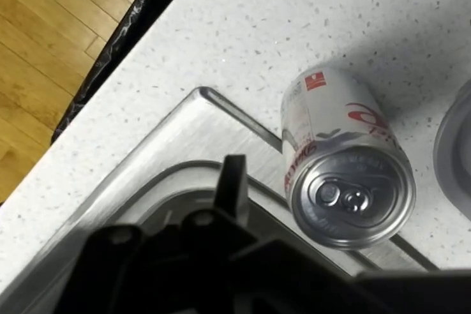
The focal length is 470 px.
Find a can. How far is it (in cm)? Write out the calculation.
Location: (350, 191)
Opposite edges: (284, 181), (393, 134)
Apparent size = sqrt((393 - 284)**2 + (181 - 134)**2) = 119 px
True size ~ 5.1 cm
Depth = focal length * true size / apparent size = 470 * 5.1 / 119 = 20.1 cm
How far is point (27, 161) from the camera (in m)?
1.270
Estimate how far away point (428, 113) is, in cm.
29.7
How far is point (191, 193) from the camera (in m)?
0.318
